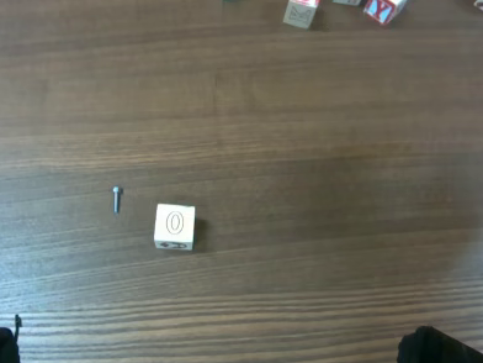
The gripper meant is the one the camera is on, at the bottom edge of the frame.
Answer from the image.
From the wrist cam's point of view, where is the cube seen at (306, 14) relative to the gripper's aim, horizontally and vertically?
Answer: right 9.3 cm, up 6.9 cm
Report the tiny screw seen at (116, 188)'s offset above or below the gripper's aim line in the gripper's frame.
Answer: down 6.7 cm
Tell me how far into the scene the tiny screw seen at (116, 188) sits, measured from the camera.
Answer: about 34.9 cm
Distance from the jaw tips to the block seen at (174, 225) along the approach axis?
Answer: about 20.6 cm
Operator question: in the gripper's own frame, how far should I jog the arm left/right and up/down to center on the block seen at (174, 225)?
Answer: left 3.4 cm, down 8.0 cm
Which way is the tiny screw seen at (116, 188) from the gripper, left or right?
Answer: left
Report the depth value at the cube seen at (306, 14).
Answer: about 41.9 cm
